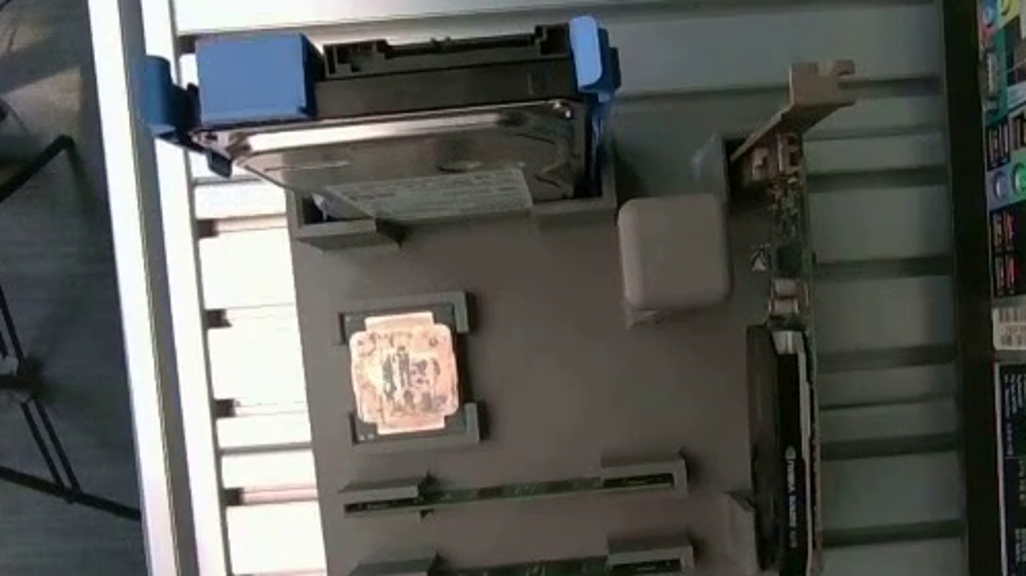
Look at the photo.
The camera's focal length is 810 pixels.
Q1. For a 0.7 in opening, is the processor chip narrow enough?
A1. nope

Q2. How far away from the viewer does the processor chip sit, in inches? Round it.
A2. Somewhere near 13 in.

